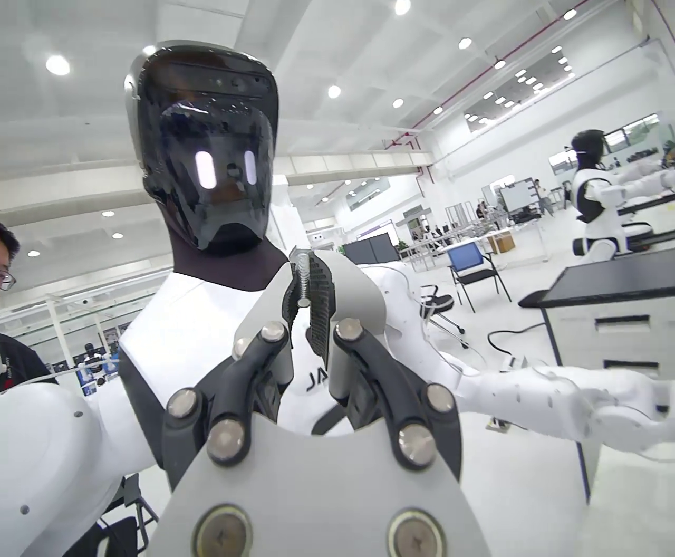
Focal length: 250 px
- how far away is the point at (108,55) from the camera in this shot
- Around 2942 millimeters
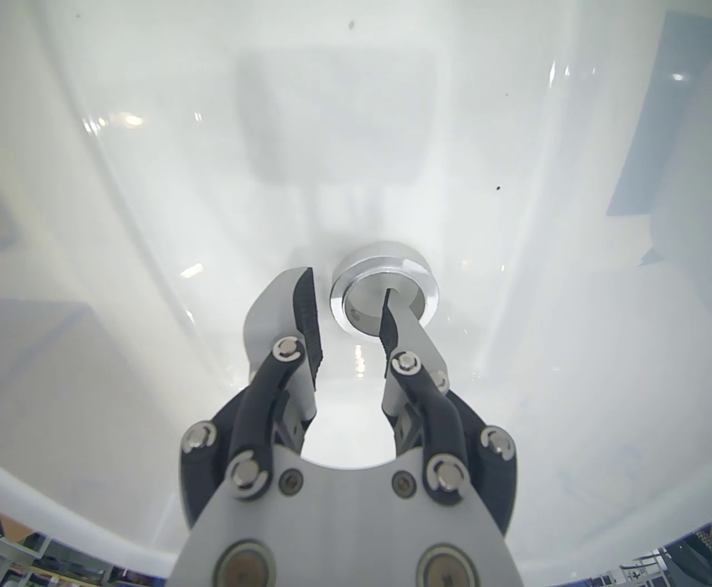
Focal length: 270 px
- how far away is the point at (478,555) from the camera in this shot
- Around 47 millimeters
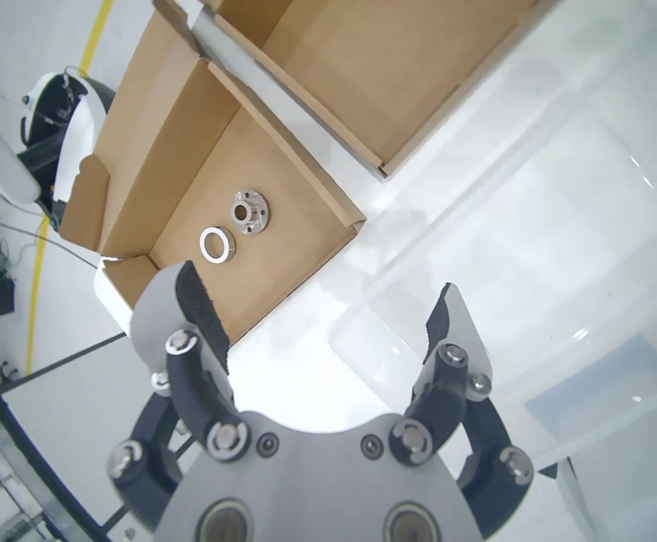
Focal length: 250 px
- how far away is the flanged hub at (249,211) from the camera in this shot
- Around 290 millimeters
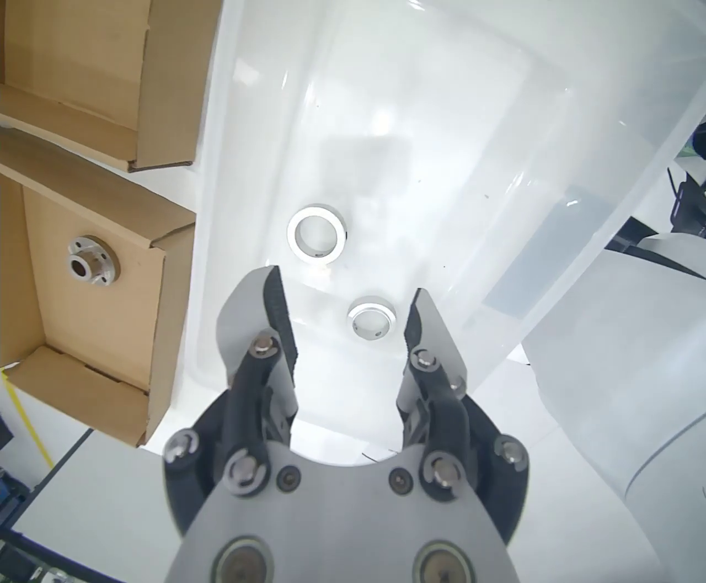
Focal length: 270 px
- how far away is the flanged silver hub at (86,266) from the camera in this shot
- Around 250 millimeters
